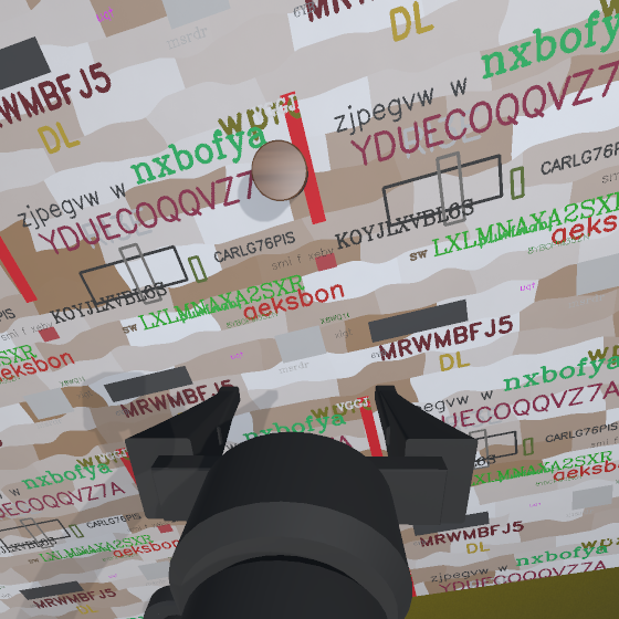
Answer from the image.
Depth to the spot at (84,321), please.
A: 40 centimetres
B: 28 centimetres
B
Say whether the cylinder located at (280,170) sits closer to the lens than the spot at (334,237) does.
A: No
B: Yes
B
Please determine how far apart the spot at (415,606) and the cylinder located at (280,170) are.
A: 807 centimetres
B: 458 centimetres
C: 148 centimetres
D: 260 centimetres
D
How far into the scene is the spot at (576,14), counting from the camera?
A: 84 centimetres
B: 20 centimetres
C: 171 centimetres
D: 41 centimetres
B
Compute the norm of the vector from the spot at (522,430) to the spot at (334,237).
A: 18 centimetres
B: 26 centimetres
B
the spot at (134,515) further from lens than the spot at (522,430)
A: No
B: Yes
B
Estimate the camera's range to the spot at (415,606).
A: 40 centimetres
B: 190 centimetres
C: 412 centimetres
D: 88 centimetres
B
